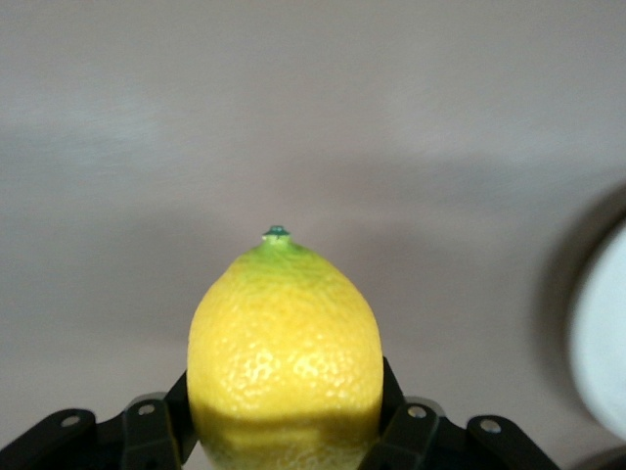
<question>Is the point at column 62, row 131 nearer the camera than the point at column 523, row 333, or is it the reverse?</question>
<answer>The point at column 62, row 131.</answer>
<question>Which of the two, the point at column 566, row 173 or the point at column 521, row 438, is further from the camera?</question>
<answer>The point at column 566, row 173.</answer>
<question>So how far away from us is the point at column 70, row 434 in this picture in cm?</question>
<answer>9.8 cm.</answer>
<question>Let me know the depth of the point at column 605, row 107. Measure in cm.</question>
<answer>22.5 cm.</answer>
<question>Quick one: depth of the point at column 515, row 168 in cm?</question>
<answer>23.1 cm.</answer>
